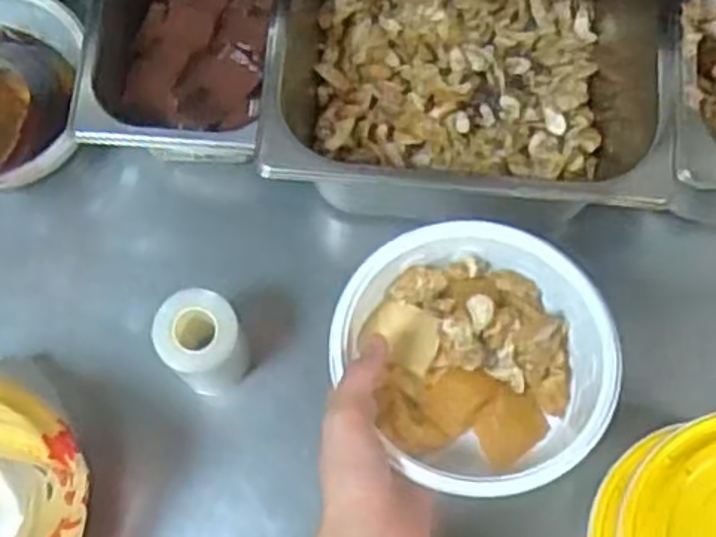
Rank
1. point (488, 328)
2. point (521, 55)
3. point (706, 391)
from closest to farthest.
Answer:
1. point (488, 328)
2. point (706, 391)
3. point (521, 55)

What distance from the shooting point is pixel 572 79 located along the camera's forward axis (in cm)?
70.1

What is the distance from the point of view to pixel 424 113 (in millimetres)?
687

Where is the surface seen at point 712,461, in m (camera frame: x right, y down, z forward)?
(0.204, 0.111, 0.508)

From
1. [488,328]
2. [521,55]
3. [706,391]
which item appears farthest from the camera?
[521,55]

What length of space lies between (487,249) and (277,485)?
23.2 cm

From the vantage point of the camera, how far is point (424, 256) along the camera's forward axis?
57.9 centimetres

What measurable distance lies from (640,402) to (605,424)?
161 millimetres

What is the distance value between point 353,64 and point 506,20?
141 millimetres

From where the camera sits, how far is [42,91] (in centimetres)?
72.0

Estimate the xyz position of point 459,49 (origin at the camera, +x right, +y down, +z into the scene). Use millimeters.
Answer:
(82, -177, 711)

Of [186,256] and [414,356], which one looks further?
[186,256]

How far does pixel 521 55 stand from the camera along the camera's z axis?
73.1 centimetres

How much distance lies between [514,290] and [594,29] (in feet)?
0.88

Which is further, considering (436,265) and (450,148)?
(450,148)

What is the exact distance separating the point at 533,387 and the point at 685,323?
0.633 feet

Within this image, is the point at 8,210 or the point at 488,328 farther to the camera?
the point at 8,210

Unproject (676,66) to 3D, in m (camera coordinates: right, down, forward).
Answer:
(0.205, -0.130, 0.569)

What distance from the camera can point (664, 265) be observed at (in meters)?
0.70

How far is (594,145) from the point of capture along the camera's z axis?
0.66 metres

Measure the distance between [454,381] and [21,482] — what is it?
0.860ft

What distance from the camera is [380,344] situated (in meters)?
0.52

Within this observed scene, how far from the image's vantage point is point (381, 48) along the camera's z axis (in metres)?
0.70
